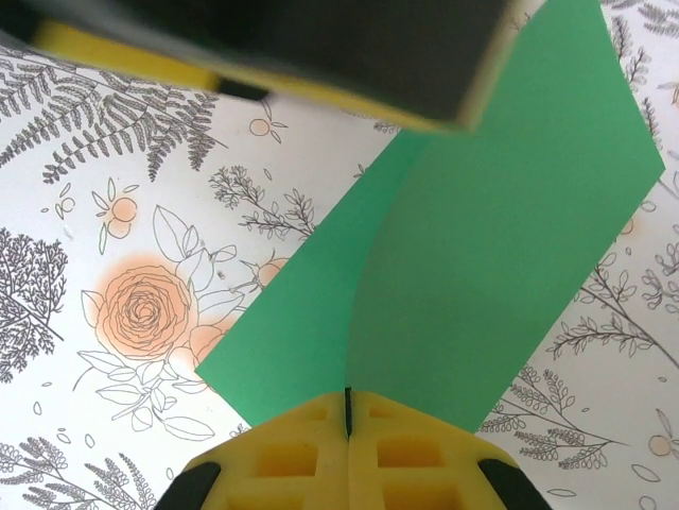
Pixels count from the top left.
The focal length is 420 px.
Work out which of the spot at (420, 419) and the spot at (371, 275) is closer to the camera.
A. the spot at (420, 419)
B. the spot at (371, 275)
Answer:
A
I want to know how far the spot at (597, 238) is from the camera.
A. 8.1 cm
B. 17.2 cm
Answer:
B
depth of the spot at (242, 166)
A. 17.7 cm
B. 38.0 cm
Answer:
A
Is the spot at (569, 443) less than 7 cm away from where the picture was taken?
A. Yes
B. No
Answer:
B
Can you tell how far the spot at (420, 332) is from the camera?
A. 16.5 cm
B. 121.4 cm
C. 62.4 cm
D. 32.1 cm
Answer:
A
